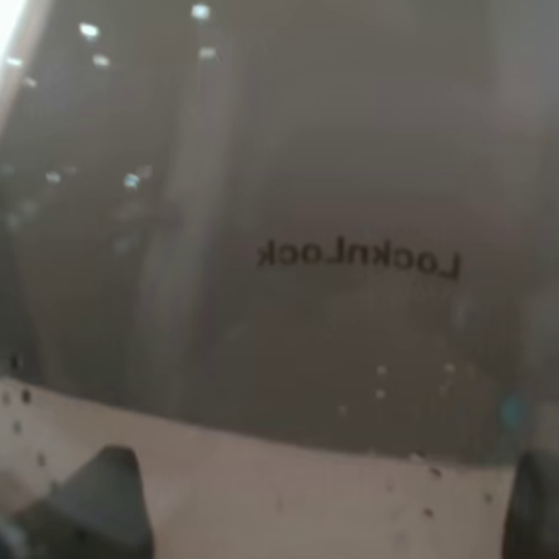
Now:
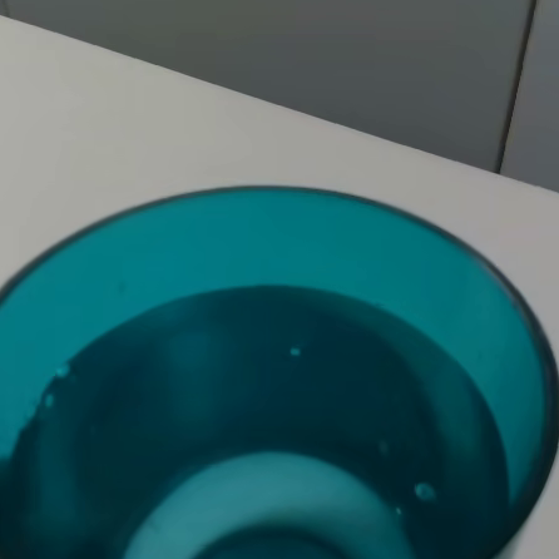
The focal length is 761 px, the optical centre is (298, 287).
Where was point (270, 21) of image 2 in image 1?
out of view
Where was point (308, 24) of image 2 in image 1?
out of view
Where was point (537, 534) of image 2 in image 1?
out of view
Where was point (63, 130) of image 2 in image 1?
out of view
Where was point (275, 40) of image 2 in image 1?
out of view
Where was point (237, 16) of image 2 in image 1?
out of view
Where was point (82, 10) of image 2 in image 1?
out of view
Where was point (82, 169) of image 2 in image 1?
out of view
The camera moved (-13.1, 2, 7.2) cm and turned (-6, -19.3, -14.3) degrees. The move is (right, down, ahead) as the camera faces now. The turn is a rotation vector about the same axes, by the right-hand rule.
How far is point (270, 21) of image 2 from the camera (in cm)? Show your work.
In image 1: out of view, so can't triangulate
Depth ≈ 46.9 cm
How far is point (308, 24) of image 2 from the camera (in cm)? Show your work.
In image 1: out of view, so can't triangulate
Depth ≈ 45.8 cm
